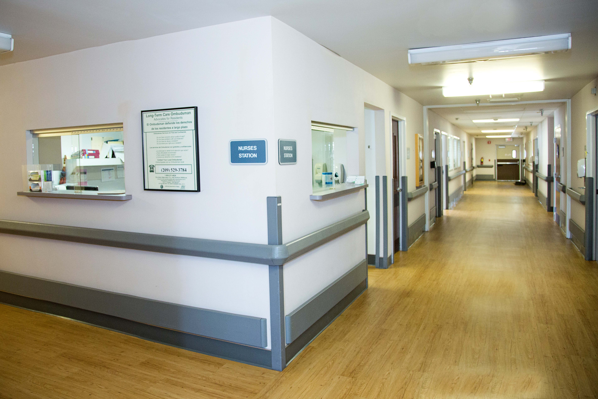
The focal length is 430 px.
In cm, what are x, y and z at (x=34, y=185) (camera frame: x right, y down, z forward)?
(-255, -13, 410)

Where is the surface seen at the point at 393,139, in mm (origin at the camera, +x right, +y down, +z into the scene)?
(1441, -912, 6523)

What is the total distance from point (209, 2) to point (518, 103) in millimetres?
7104

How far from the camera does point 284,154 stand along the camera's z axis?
310cm

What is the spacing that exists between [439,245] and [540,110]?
474 centimetres

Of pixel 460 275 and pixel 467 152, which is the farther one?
pixel 467 152

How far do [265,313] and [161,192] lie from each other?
1305mm

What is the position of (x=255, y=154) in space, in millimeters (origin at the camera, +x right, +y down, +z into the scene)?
(-309, -318, 3039)

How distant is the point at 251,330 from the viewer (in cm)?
308

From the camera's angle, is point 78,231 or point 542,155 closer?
point 78,231

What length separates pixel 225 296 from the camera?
10.6ft

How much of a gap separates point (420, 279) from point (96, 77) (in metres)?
4.20

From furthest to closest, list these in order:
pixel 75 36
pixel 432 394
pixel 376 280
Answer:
pixel 376 280
pixel 75 36
pixel 432 394

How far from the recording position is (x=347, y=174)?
4.64 meters

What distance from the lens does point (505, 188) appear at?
19031 mm

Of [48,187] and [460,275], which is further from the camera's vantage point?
[460,275]

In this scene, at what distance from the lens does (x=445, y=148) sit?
40.1 feet

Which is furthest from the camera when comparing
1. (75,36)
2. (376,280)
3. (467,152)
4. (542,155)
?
(467,152)

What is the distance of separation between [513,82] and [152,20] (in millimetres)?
5146

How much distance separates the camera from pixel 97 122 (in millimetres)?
3781

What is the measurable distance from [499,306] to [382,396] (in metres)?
2.17

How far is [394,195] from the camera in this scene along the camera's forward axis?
21.6 feet

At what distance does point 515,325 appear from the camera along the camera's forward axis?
12.5ft
